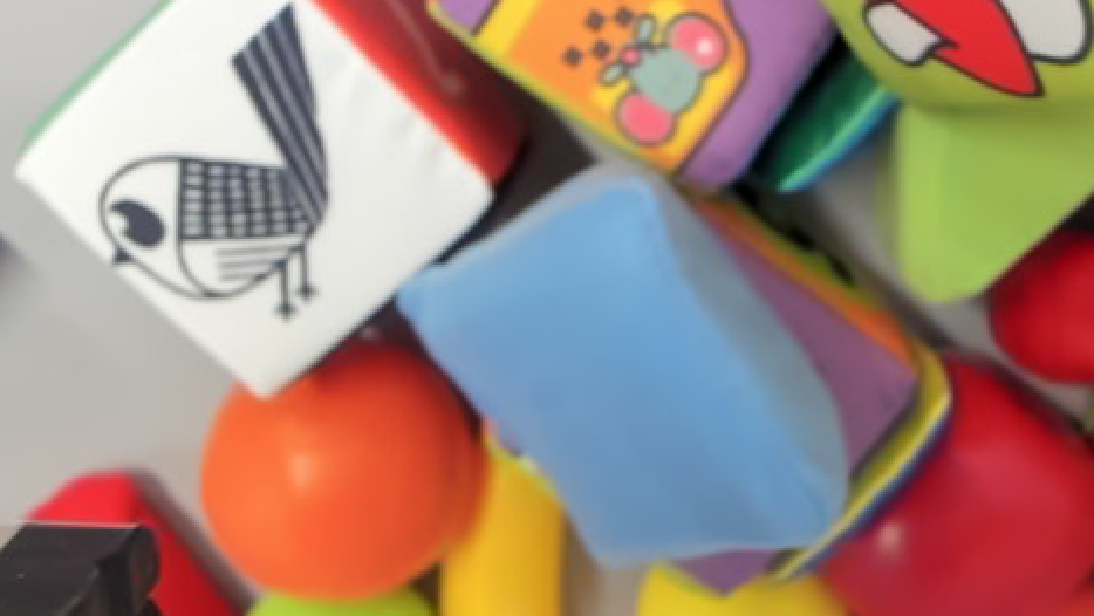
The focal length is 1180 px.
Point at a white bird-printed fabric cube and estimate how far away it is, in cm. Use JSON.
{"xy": [289, 141], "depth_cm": 26.5}
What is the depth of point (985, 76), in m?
0.213
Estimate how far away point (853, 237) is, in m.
0.349
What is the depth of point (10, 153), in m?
0.342
